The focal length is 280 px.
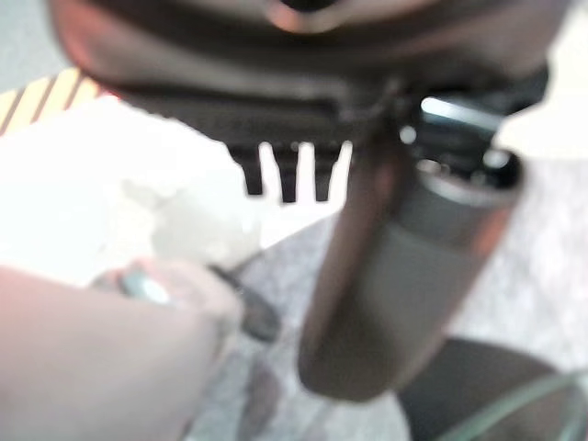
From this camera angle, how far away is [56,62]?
1.616 ft

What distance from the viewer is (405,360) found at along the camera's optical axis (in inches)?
3.15

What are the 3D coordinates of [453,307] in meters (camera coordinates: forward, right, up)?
(0.064, 0.033, -0.017)

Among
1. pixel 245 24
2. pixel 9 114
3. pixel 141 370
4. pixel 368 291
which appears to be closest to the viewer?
pixel 245 24

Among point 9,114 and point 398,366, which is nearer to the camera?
point 398,366

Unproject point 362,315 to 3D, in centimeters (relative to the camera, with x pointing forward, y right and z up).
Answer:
(7.3, 1.4, -2.2)

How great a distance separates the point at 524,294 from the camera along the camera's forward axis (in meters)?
0.577

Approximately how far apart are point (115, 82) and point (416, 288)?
0.070 m

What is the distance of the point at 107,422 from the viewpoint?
9.0 centimetres

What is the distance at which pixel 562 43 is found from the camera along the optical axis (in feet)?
2.382

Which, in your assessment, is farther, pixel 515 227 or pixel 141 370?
pixel 515 227

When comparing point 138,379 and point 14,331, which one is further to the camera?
point 138,379

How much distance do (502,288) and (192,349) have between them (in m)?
0.624

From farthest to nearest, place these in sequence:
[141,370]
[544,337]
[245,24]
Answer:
[544,337] > [141,370] > [245,24]

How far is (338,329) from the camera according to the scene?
0.081m

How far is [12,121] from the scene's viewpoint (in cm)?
47.1

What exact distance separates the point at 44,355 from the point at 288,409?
1.600ft

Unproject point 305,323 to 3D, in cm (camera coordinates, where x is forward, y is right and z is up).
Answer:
(10.8, -0.1, -3.6)

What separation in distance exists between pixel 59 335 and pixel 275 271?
42.3 cm

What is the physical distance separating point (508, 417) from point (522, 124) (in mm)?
669

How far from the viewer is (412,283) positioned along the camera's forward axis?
0.200ft

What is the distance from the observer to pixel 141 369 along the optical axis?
0.357ft

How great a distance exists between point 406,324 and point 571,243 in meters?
0.795
